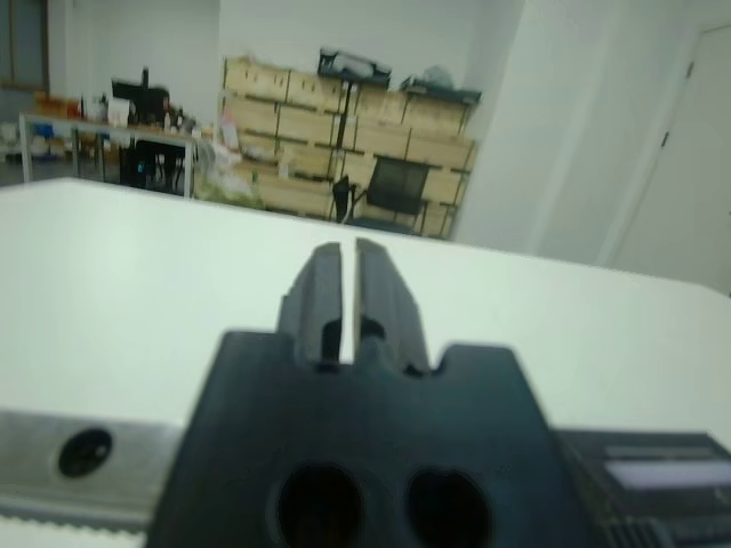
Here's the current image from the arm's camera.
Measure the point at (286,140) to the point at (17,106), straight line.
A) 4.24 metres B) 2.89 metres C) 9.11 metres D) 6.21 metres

B)

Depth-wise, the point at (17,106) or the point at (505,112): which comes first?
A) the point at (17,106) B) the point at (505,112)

B)

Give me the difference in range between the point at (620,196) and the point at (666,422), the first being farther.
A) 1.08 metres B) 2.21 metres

B)

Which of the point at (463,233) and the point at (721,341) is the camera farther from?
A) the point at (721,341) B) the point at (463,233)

B)

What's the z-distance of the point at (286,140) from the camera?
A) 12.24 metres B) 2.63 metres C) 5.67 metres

B)

